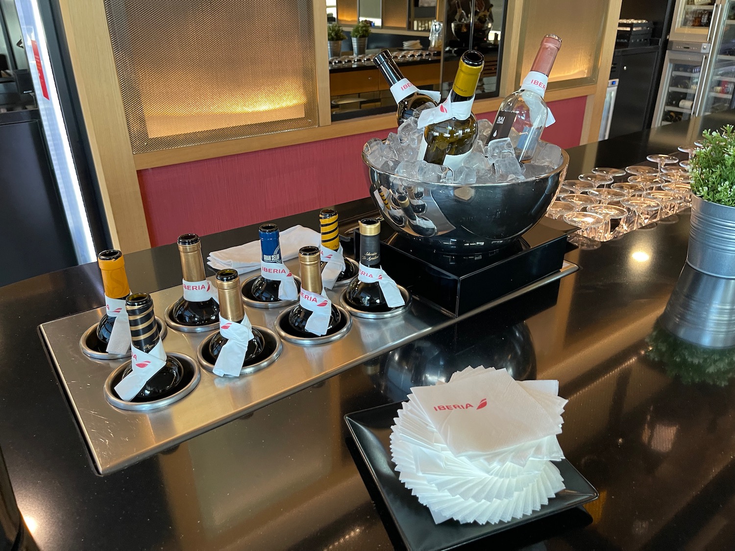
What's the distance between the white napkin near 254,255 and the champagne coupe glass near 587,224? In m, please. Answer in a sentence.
They're about 0.65 meters apart.
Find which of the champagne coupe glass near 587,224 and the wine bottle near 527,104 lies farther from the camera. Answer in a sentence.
The champagne coupe glass is further away.
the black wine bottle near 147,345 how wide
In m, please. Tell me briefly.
Looks like 0.07 meters.
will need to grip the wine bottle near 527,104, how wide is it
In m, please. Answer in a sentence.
My estimate is 0.07 meters.
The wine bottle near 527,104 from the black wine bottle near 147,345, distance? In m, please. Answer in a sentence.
It's about 0.70 meters.
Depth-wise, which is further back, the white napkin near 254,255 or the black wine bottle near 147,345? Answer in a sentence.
That's the white napkin.
